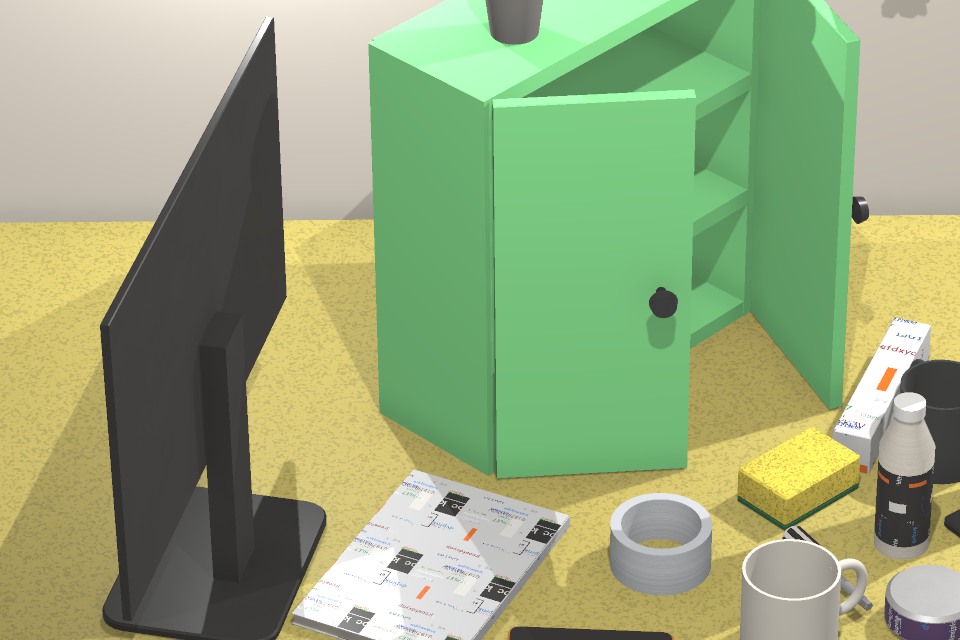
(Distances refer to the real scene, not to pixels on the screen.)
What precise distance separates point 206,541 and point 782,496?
55.1 cm

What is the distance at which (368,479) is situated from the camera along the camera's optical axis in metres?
3.970

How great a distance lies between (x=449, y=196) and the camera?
12.548ft

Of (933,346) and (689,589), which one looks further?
(933,346)

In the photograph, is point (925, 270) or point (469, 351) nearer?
point (469, 351)

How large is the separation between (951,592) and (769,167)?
0.523m

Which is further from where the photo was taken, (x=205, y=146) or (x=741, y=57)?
(x=741, y=57)

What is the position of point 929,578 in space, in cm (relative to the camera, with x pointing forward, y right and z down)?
(377.8, 41.8, 24.0)

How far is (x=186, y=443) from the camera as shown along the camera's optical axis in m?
3.679

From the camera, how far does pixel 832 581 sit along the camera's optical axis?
3732 millimetres

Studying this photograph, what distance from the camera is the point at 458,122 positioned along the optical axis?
376.7 cm

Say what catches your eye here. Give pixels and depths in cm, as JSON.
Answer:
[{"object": "sponge", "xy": [798, 478], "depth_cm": 389.8}, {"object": "bottle", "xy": [905, 481], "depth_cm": 380.5}]

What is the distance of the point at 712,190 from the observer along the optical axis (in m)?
4.103

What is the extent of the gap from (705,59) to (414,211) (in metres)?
0.370

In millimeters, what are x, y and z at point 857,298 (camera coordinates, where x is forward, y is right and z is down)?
(4216, 391, -22)

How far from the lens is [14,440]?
13.216 feet

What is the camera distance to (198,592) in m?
3.812

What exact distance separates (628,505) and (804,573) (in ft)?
0.638
